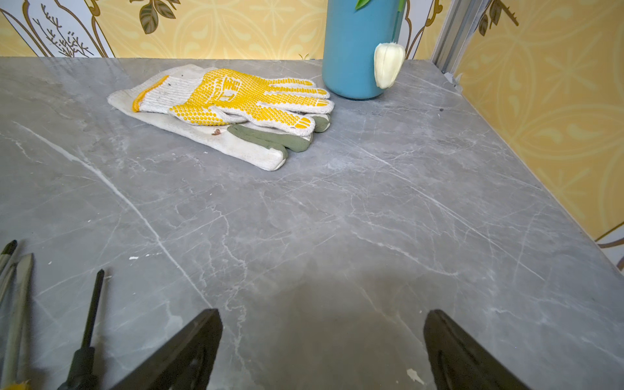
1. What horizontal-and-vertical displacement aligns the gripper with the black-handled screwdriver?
left: 13cm, down: 5cm
